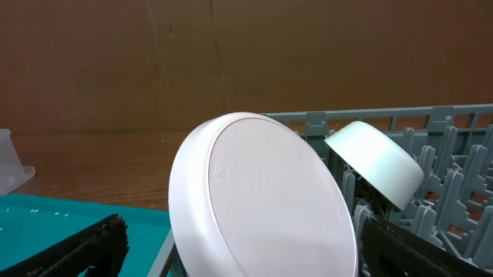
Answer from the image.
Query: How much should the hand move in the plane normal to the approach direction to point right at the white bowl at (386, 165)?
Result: 14.4 cm right, 6.1 cm down
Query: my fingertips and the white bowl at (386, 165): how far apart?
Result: 21.6 cm
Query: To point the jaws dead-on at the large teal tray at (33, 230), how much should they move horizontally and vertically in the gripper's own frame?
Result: 31.3 cm left, 20.6 cm down
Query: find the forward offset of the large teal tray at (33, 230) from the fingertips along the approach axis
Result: 20.1 cm
